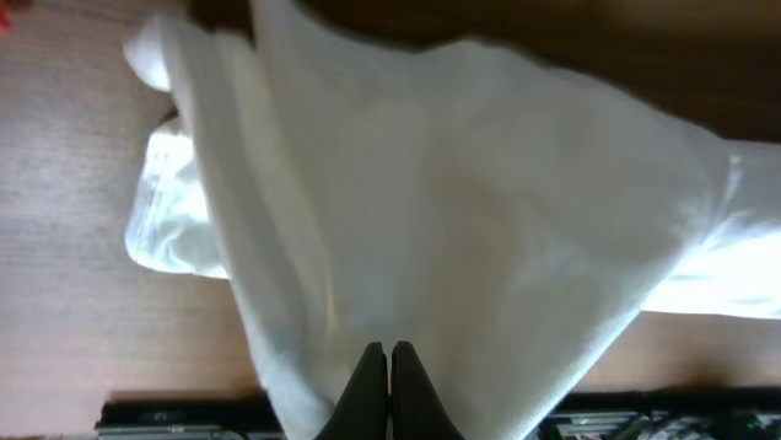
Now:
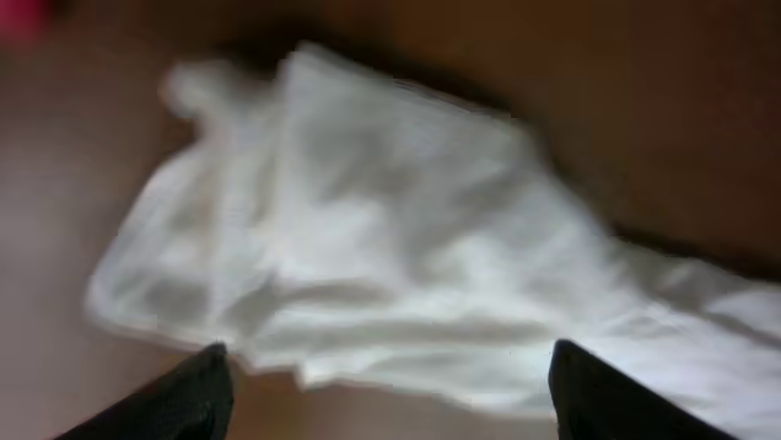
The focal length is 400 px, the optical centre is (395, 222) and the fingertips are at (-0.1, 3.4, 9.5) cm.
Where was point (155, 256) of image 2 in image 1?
[175, 205]
